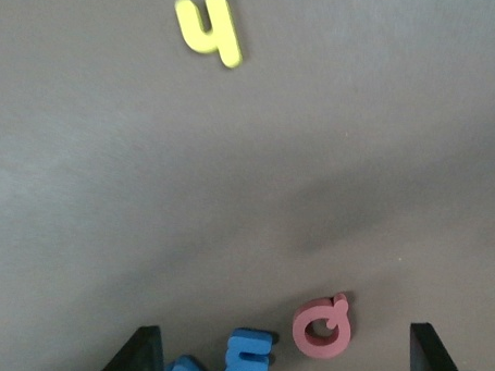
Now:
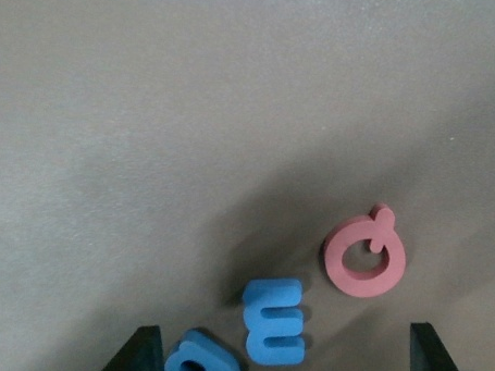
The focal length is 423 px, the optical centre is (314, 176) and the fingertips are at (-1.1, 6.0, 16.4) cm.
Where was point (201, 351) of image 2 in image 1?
out of view
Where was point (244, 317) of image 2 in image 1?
[226, 355]
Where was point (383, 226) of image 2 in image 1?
[339, 312]
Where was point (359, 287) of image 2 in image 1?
[314, 350]
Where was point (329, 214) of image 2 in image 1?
[302, 293]
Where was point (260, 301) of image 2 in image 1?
[240, 346]
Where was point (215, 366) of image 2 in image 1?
out of view
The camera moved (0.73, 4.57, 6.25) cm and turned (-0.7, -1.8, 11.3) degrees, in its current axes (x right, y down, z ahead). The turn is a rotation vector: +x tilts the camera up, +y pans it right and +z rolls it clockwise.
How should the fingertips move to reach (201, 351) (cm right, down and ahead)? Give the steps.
Same point in image 1: out of view, so can't triangulate
Estimated depth ≈ 17.4 cm
Right of the camera = (x - centre x) * depth / focal length = (201 - 314) * 17.4 / 423 = -4.6 cm
Down from the camera = (y - centre y) * depth / focal length = (351 - 176) * 17.4 / 423 = 7.2 cm
Offset = (right, down, depth) - fingertips = (-4.6, 7.2, 17.4) - (-1.1, 6.0, 16.4) = (-3.5, 1.2, 1.0) cm
Between the fingers? maybe
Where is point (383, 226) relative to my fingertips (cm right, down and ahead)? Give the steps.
Same point in image 1: (339, 312)
Lens distortion: small
Corrected for the turn = (339, 312) rotated by (0.7, 1.8, -11.3) degrees = (378, 298)
Disparity in y = 298 - 226 = 72 px
Pixels from centre = 298 - 176 = 122 px
Depth = (focal length * move down - pixels from centre * move ahead) / disparity = (423 * 4.57 - 122 * 6.25) / 72 = (1933.11 - 762.5) / 72 = 1170.61 / 72 = 16.3 cm
Right of the camera = (x - centre x) * depth / focal length = (383 - 314) * 16.3 / 423 = 2.7 cm
Down from the camera = (y - centre y) * depth / focal length = (226 - 176) * 16.3 / 423 = 1.9 cm
Offset = (right, down, depth) - fingertips = (2.7, 1.9, 16.3) - (-1.1, 6.0, 16.4) = (3.8, -4.1, -0.1) cm
Between the fingers? no
